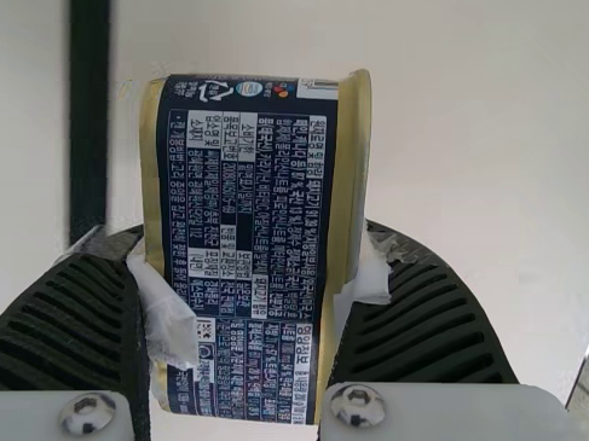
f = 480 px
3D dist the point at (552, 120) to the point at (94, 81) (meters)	0.230
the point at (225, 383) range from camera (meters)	0.109
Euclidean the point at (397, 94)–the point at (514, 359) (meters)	0.192
